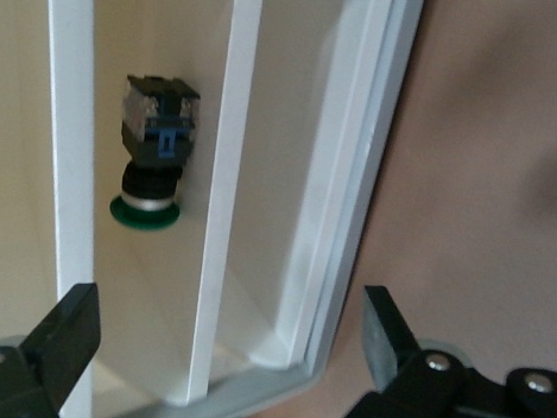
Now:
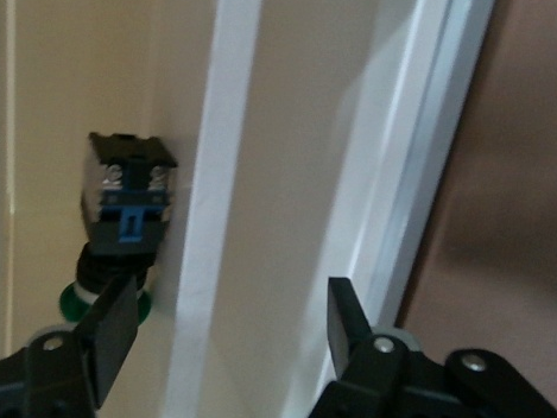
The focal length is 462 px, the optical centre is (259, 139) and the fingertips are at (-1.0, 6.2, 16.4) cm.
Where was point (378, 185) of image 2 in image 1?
[350, 109]
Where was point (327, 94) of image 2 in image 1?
[311, 39]
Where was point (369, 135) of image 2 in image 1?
[344, 69]
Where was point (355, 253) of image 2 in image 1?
[334, 166]
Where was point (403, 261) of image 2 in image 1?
[369, 171]
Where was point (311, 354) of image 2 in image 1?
[300, 257]
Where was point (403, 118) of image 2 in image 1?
[368, 54]
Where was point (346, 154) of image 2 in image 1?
[327, 86]
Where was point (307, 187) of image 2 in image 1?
[297, 115]
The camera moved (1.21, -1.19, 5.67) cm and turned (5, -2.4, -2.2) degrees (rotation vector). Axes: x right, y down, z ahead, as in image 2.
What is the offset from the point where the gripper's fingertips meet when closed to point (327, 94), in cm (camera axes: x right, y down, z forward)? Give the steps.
Same point in image 1: (311, 39)
Lens distortion: small
Without the rotation = (311, 39) rotated by (-5, 2.4, 2.2) degrees = (333, 82)
Disparity in y = 82 - 94 = -12 px
Pixels from centre = 82 - 139 = -57 px
Depth = (focal length · move down - pixels from centre · move ahead) / disparity = (462 · (-1.19) - (-57) · 5.67) / (-12) = (-549.78 - (-323.19)) / (-12) = -226.59 / (-12) = 18.9 cm
Right of the camera = (x - centre x) · depth / focal length = (327 - 259) · 18.9 / 462 = 2.8 cm
Down from the camera = (y - centre y) · depth / focal length = (94 - 139) · 18.9 / 462 = -1.8 cm
From the fingertips = (right, down, depth) - fingertips = (2.8, -1.8, 18.9) - (-1.0, 6.2, 16.4) = (3.8, -8.0, 2.5) cm
Between the fingers? no
